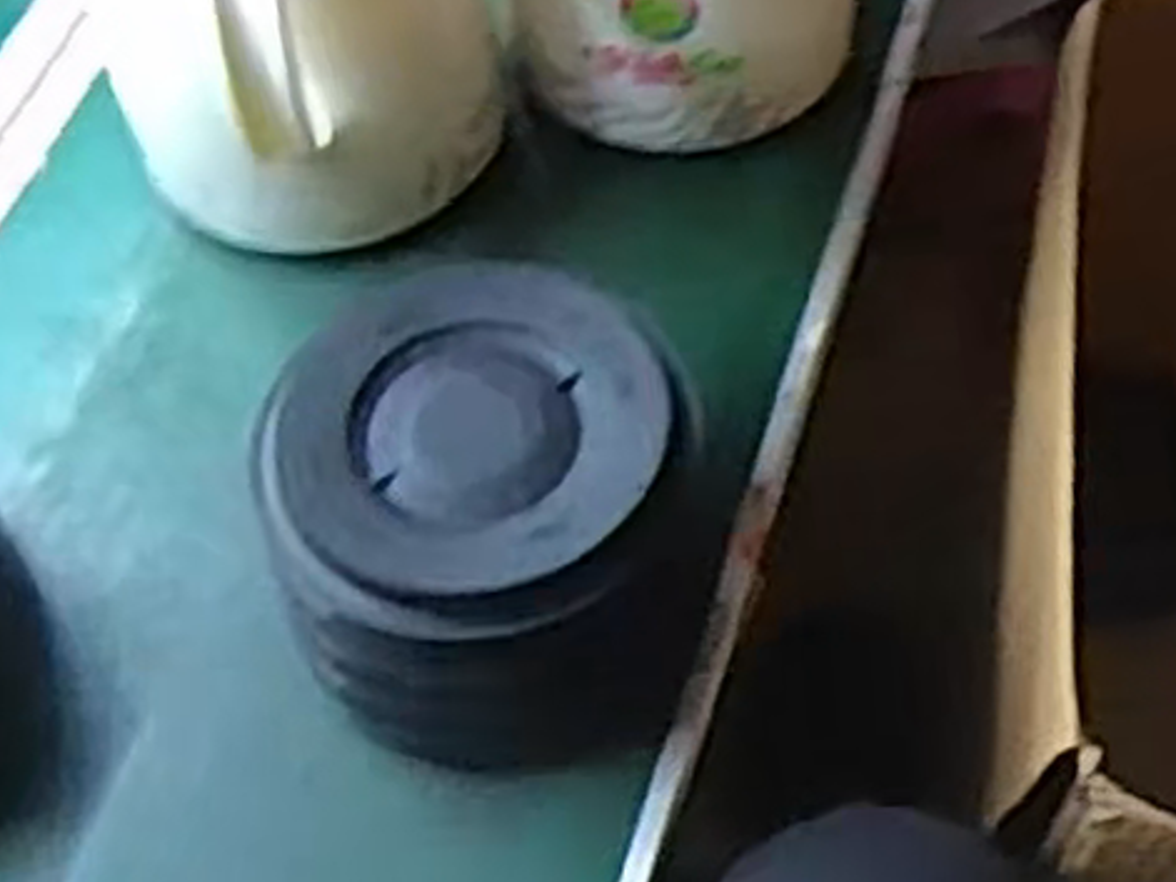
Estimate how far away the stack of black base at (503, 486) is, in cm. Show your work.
Edge pixels: (477, 259), (477, 773)
Actual size ≈ 16.1 cm
Size in the image = 773 - 259 = 514 px
Focal length ≈ 1810 px
Distance from the camera = focal length * actual size / size in the image = 1810 * 16.1 / 514 = 56.7 cm
